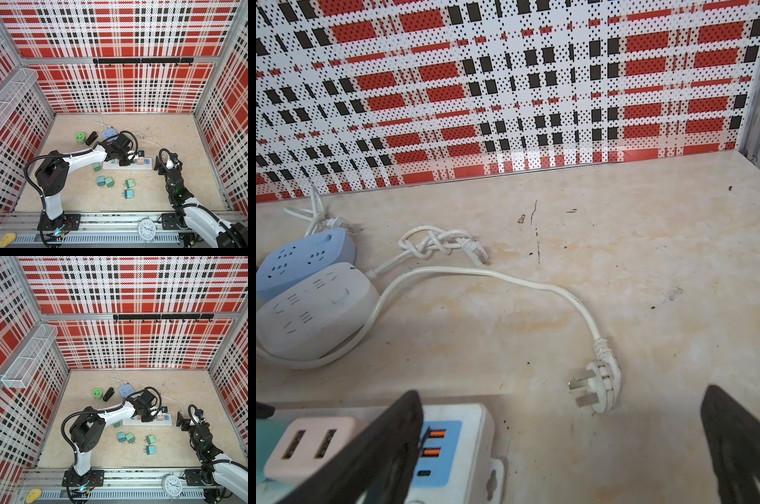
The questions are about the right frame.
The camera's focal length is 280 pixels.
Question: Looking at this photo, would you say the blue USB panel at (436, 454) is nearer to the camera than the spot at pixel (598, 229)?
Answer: Yes.

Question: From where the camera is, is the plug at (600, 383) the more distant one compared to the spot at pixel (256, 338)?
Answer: No.

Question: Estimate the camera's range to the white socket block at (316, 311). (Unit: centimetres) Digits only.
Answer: 32.5

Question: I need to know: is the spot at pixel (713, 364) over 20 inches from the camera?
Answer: No.

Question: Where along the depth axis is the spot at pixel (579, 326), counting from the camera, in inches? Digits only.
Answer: 10.4

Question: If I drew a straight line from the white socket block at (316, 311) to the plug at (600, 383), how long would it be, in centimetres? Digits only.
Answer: 28.7

